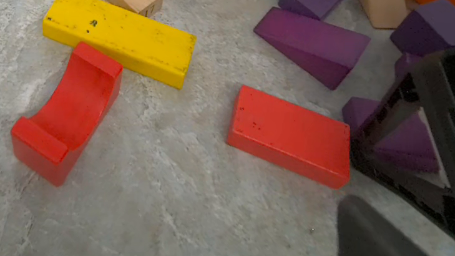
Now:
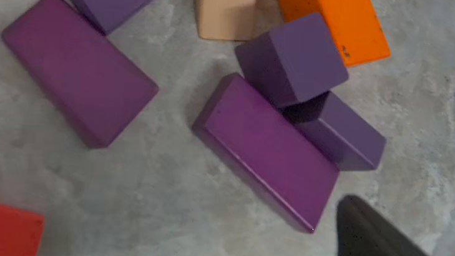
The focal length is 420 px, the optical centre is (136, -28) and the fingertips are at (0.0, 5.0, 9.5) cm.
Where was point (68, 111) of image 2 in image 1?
[315, 64]
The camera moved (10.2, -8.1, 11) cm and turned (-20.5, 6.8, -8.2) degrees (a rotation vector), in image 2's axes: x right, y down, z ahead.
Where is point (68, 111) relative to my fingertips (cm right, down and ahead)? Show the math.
In image 1: (315, 64)
Lens distortion: small
Corrected for the turn = (315, 64) rotated by (20.5, -6.8, 8.2) degrees = (252, -69)
Parallax in x = 252 - 68 = 184 px
Pixels from centre = 252 - 136 = 116 px
Depth = (focal length * move right - pixels from centre * move ahead) / parallax = (420 * 10.2 - 116 * 11) / 184 = (4284 - 1276) / 184 = 3008 / 184 = 16.3 cm
Right of the camera: about -2.6 cm
Down from the camera: about 5.0 cm
From the fingertips = (right, down, depth) - fingertips = (-2.6, 5.0, 16.3) - (0.0, 5.0, 9.5) = (-2.6, 0.0, 6.8) cm
Between the fingers? no
